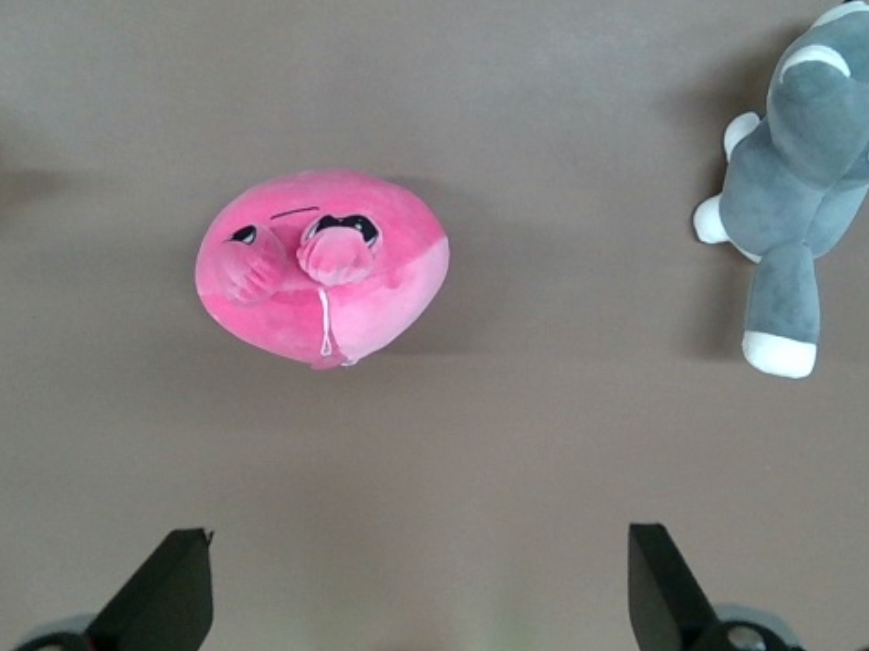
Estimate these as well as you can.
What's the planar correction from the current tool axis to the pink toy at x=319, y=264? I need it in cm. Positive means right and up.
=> [-7.6, 3.9]
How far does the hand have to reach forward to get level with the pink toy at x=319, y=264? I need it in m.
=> 0.273
